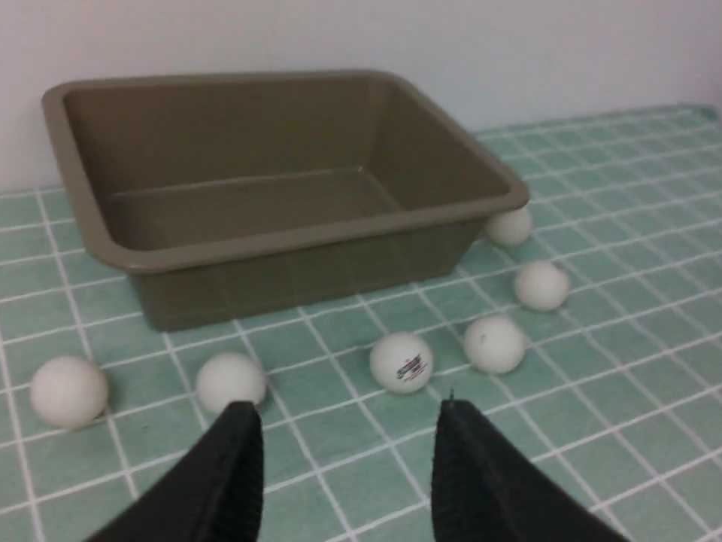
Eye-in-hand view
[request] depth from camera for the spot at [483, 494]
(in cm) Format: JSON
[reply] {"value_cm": 8.8}
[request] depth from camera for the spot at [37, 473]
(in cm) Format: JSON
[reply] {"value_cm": 35.6}
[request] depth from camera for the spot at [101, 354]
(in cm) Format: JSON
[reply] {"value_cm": 42.4}
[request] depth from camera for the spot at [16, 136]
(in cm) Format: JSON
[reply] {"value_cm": 51.9}
